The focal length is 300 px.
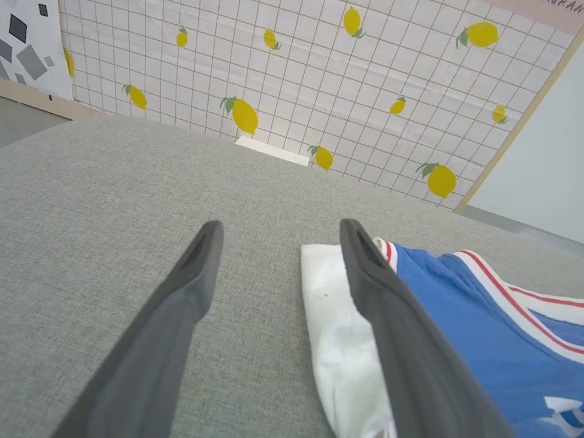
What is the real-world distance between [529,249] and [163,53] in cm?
89.3

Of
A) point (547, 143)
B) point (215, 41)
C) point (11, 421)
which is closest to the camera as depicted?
point (11, 421)

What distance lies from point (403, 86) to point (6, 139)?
1.131 m

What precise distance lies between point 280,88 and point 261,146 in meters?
0.168

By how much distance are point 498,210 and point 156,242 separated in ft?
3.927

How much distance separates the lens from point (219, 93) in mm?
808

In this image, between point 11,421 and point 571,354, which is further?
point 571,354

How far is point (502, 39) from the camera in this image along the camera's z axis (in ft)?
2.121

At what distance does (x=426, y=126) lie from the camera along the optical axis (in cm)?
77.8

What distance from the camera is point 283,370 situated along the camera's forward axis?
16.1 centimetres

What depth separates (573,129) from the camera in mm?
882

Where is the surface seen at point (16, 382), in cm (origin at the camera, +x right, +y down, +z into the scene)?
(-12.3, 7.4, 12.1)

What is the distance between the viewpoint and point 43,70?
2.765 feet

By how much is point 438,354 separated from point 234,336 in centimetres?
12.9

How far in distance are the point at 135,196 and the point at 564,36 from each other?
2.934ft

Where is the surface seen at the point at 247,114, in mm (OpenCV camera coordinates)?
(-125, -302, 829)

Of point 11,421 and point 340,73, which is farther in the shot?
point 340,73

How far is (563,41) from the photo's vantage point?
631 mm

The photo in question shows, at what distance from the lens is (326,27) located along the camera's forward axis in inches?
26.75

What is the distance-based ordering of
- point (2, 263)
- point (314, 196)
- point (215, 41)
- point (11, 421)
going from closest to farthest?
point (11, 421)
point (2, 263)
point (314, 196)
point (215, 41)

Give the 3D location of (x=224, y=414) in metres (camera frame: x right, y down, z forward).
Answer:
(-0.031, 0.092, 0.138)

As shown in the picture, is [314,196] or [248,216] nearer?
[248,216]

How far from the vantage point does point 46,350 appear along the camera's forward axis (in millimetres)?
133
